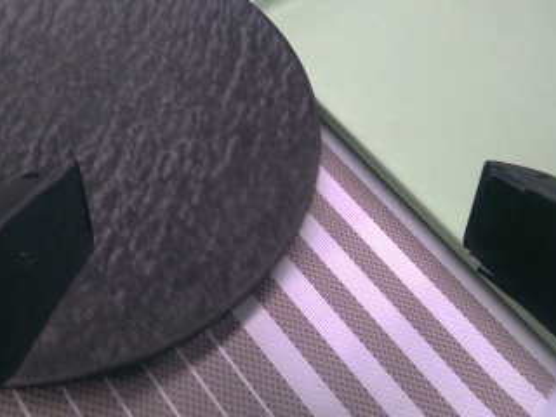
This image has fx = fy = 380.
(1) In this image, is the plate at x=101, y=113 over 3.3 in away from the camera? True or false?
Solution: true
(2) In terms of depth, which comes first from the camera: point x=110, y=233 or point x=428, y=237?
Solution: point x=110, y=233
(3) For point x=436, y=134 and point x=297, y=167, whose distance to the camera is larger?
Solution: point x=436, y=134
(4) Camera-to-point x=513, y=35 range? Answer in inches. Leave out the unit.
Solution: 10.2
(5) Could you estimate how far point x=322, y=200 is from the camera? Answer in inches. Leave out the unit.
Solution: 7.2
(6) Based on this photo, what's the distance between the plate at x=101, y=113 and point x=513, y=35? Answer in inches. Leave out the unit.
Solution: 10.4
